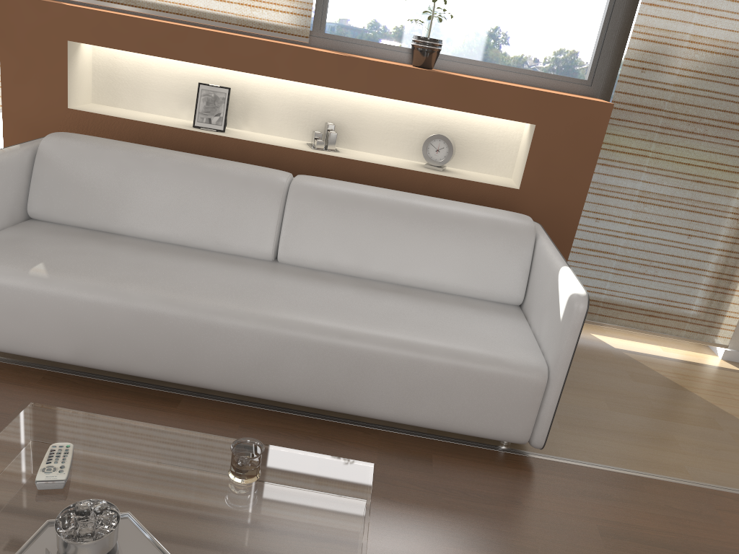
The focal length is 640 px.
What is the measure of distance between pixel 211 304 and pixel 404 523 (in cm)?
94

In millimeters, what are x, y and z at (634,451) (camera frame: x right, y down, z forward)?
(1025, 673, 2473)

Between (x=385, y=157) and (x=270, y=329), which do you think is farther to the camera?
(x=385, y=157)

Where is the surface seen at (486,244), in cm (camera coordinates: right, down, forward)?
(48, -14, 264)

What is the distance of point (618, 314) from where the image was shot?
3.42 m

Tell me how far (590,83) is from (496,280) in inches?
51.4

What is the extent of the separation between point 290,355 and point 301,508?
771 mm

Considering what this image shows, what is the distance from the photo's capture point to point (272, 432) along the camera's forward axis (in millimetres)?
2199

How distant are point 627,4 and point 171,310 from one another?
8.42ft

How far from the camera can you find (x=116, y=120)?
313 centimetres

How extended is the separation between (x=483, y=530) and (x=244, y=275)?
4.12 ft

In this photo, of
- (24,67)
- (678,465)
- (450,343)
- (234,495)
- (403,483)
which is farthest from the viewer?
(24,67)

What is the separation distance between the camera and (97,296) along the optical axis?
2.15m

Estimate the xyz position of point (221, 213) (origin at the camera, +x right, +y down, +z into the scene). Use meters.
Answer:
(-0.61, -0.26, 2.63)

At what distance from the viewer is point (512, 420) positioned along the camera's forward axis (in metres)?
2.21

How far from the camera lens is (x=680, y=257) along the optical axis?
10.8 ft

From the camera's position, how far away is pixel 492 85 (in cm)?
297

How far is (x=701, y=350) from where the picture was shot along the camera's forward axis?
11.6 feet

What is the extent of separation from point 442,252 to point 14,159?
5.73 feet

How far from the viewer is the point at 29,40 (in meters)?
3.02

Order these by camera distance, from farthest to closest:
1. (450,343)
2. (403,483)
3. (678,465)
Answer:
(678,465), (450,343), (403,483)

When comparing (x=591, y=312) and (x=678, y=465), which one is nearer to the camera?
(x=678, y=465)
